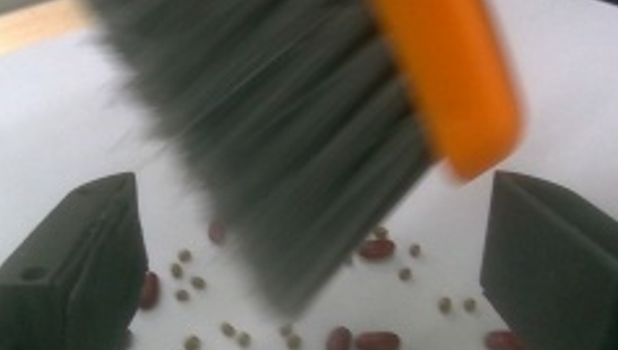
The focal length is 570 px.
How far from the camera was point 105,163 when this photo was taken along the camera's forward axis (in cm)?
27.4

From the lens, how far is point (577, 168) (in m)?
0.293

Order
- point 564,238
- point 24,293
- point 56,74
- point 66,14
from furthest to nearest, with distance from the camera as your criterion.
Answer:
point 66,14 > point 56,74 > point 564,238 > point 24,293

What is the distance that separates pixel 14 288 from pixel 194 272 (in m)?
0.167

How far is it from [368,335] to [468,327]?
4.0 cm

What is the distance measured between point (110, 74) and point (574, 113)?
0.884 ft

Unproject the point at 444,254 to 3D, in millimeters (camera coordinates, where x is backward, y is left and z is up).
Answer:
(-244, -56, -33)

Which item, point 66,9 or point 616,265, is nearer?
point 616,265

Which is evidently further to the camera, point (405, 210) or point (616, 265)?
point (405, 210)

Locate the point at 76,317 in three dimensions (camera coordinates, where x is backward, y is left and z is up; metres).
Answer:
(-0.068, 0.029, -0.018)

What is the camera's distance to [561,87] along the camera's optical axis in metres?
0.349

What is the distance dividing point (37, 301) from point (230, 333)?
0.489 ft

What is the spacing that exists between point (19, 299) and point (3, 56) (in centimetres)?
33.7

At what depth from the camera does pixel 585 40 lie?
1.302 ft

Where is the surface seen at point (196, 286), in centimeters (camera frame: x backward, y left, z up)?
(-22.0, 4.5, -4.4)

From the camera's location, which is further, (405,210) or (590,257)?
(405,210)

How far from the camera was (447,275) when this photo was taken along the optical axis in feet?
0.771

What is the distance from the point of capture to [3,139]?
0.283m

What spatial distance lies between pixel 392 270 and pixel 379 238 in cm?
1.6

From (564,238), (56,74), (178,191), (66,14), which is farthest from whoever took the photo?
(66,14)

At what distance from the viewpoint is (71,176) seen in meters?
0.265

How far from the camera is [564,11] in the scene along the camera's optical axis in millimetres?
428

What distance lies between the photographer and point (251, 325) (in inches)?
8.27
